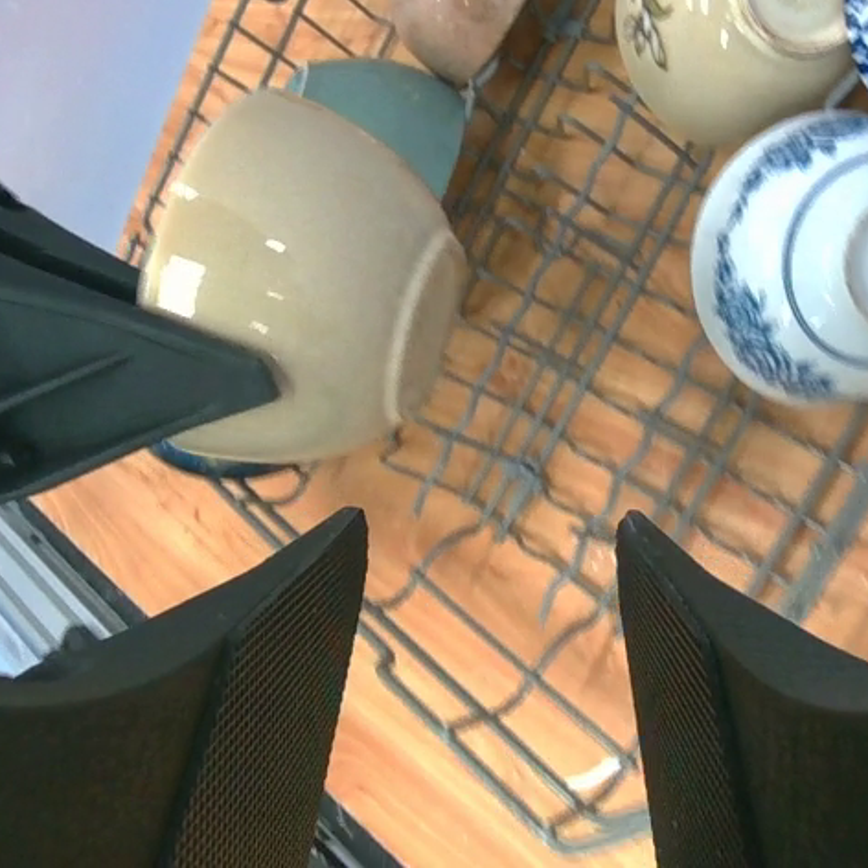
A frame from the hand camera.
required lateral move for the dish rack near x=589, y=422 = right
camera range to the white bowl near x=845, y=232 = 27 cm
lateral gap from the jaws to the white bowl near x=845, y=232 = 12 cm right
